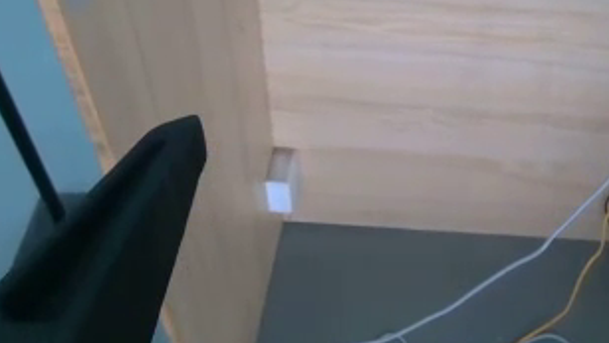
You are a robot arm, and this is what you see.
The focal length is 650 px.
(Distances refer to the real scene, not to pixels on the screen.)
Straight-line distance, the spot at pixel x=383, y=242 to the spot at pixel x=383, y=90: 0.36 meters.
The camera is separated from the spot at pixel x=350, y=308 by 1.26 meters.
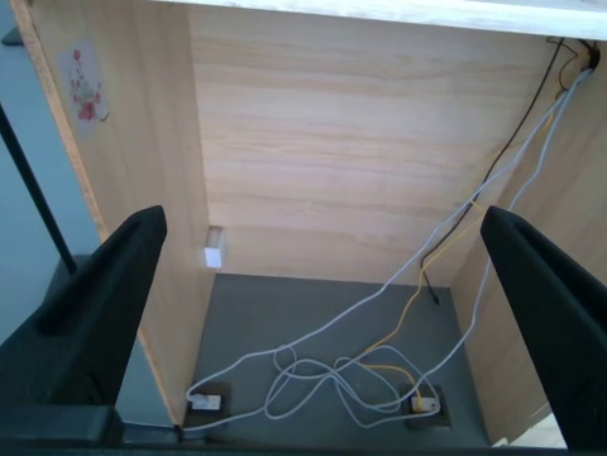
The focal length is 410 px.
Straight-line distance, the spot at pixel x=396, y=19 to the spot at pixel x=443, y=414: 1.07 meters.
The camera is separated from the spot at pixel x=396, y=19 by 0.33 meters.
